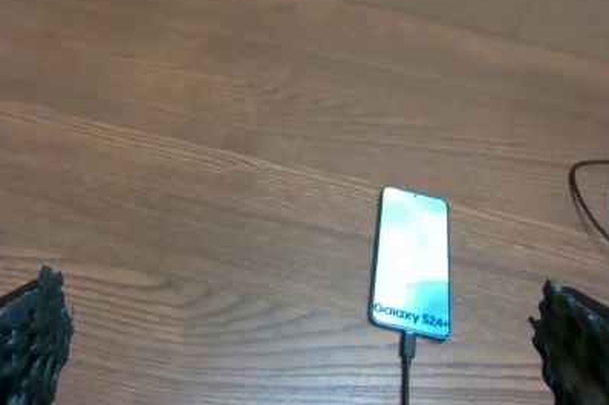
Looking at the image, is the phone located at (409, 285) situated on the gripper's left or right?
Answer:
right
